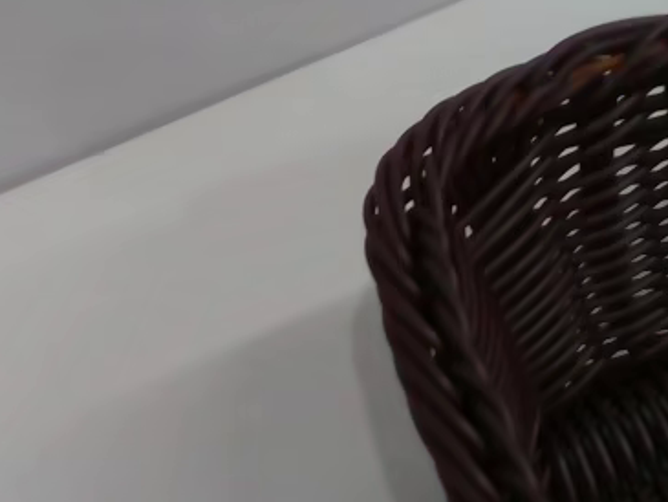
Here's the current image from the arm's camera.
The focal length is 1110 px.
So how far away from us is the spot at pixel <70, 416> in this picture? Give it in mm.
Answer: I'd say 409 millimetres.
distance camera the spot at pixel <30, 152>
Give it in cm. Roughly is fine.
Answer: It's about 47 centimetres away.
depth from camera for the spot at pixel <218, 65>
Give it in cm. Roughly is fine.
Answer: I'd say 47 centimetres.
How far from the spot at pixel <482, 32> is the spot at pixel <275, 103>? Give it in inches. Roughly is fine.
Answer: The distance is about 4 inches.
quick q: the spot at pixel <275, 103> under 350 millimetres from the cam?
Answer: no
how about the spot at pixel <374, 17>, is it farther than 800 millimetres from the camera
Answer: no
